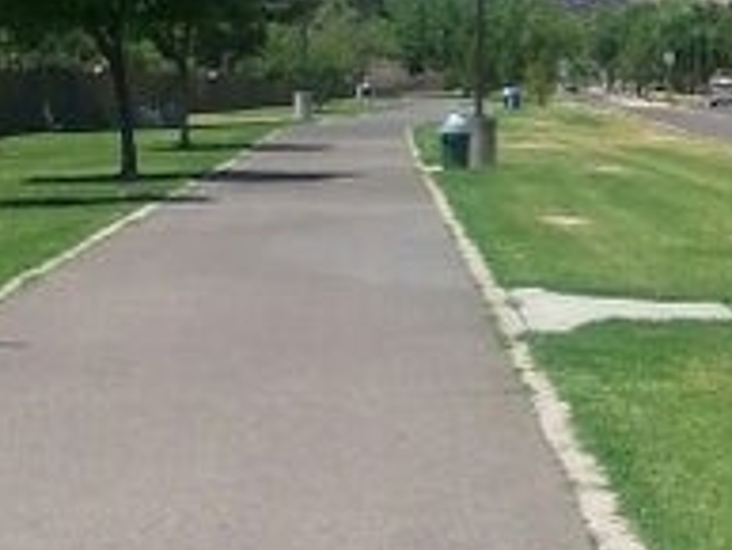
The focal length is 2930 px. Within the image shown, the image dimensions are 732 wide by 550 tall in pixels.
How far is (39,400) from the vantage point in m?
14.6

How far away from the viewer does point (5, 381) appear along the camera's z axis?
51.0 feet

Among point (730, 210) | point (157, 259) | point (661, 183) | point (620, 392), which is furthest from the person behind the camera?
point (661, 183)

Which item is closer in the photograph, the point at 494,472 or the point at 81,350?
the point at 494,472

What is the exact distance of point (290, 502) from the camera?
36.3ft

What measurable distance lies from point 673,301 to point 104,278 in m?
5.01

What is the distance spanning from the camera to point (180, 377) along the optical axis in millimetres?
15683

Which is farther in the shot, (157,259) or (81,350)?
(157,259)

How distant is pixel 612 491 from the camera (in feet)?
36.3

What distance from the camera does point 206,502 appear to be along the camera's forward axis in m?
11.1

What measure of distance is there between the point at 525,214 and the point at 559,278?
411 inches

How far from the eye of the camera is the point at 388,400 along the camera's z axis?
47.5 feet

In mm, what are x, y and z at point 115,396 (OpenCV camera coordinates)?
(-1233, 602, 14793)

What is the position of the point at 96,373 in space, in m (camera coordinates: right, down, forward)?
(-1.43, 0.53, 15.92)

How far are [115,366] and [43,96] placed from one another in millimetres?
63864

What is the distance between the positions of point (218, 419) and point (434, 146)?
157 feet

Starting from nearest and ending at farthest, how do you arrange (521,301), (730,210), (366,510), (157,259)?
(366,510) < (521,301) < (157,259) < (730,210)

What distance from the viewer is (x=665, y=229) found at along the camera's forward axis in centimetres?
3002

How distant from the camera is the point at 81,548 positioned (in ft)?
33.1

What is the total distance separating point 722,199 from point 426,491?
26.6 m

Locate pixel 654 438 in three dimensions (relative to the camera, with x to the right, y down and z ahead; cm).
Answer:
(123, 70, 1250)

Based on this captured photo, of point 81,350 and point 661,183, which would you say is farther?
point 661,183

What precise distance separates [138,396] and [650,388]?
2.54 meters
